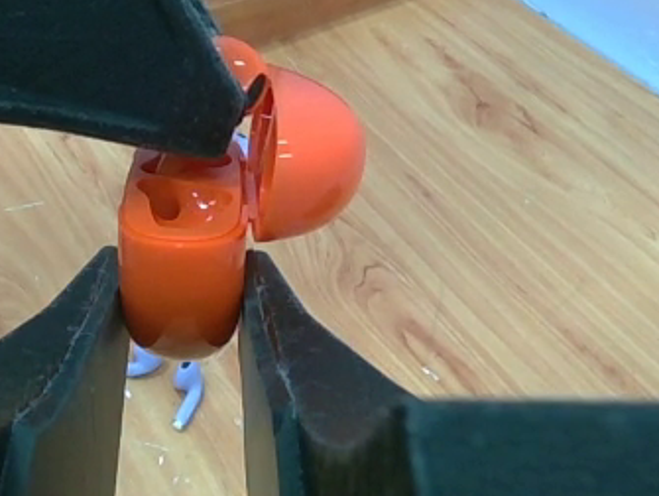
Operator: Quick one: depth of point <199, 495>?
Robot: about 331 mm
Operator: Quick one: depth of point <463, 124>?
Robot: about 558 mm
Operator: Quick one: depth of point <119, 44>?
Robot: about 107 mm
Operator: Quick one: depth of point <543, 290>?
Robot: about 462 mm
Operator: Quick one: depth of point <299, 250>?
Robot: about 440 mm
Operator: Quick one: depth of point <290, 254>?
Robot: about 437 mm
